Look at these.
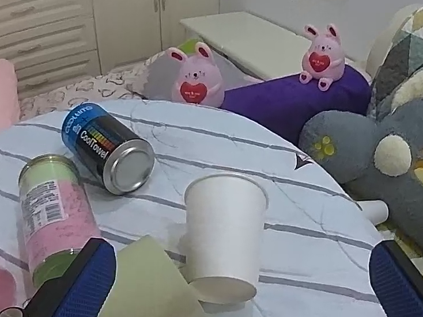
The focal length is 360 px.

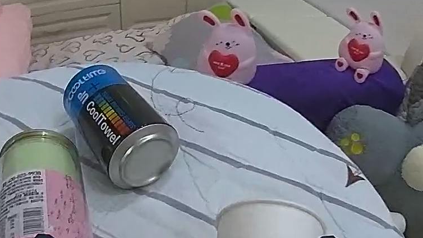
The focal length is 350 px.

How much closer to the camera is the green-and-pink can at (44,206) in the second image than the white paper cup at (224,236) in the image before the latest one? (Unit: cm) 5.8
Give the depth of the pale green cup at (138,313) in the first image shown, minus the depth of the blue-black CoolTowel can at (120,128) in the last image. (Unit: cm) -6.4
